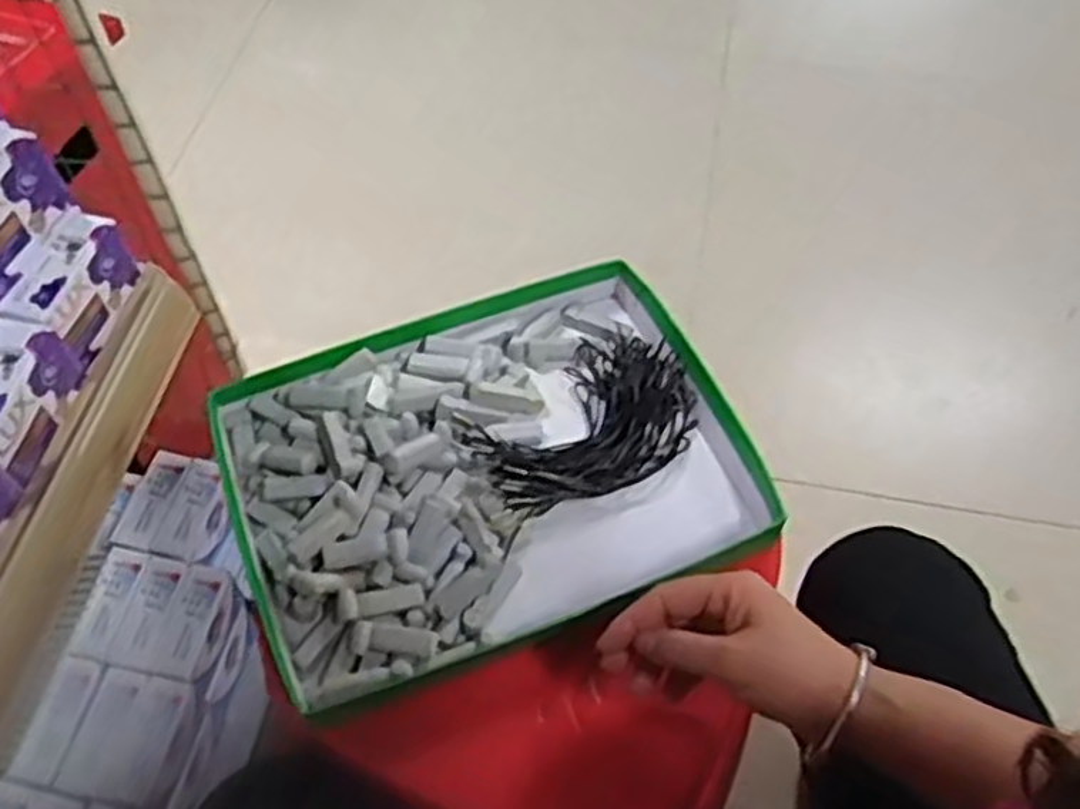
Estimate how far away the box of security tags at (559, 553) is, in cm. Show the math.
Edge pixels: (244, 564), (717, 385)
True size ≈ 32.7 cm
Size in pixels = √((717 - 244)² + (564 - 385)²) = 506 px
Focal length ≈ 980 px
Depth = focal length × true size / size in pixels = 980 × 32.7 / 506 = 63.3 cm
